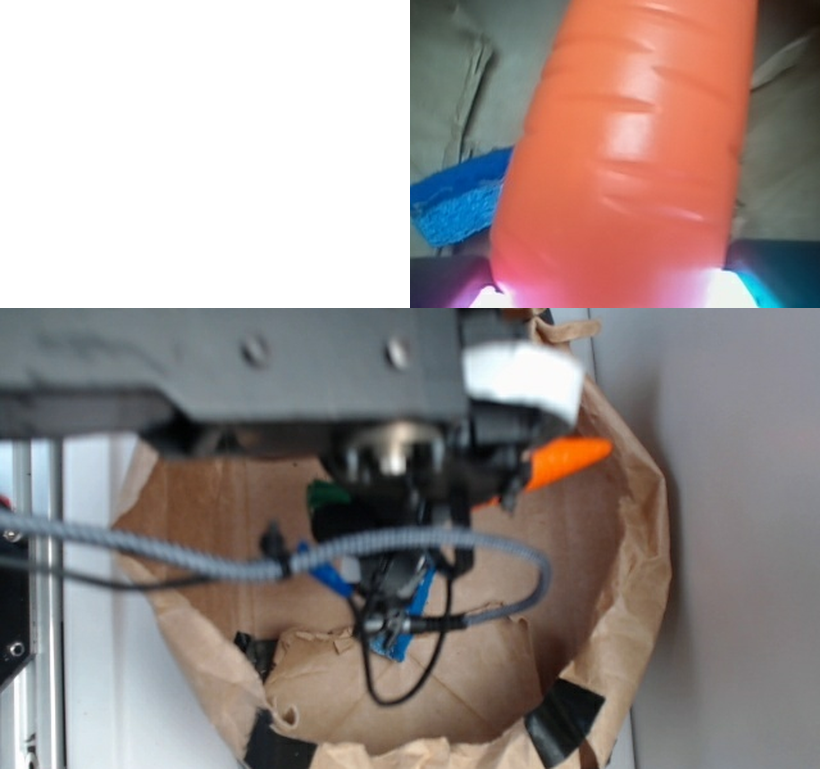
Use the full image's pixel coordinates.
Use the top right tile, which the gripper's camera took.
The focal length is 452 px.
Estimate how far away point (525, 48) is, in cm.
17.6
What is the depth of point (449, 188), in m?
0.140
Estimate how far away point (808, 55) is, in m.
0.173
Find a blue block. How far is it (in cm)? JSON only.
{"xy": [455, 203], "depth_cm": 13.9}
